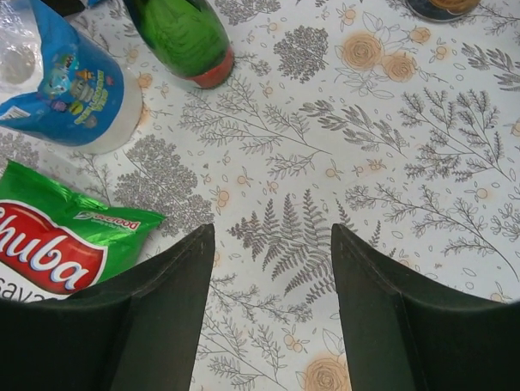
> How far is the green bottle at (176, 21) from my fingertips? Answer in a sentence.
The separation between the fingertips and the green bottle at (176, 21) measures 20.2 centimeters.
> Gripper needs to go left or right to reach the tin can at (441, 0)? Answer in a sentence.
Aligning the TCP with the tin can at (441, 0) requires a shift to the right.
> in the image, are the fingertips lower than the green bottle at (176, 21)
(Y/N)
Y.
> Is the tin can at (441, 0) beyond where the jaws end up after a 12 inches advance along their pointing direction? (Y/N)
N.
